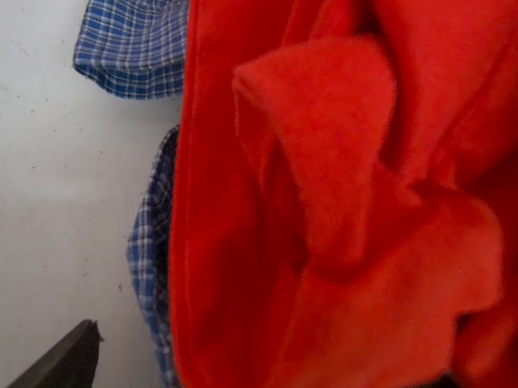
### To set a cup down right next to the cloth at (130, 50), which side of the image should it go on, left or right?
left

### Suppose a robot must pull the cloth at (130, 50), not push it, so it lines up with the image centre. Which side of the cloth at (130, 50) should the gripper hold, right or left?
right

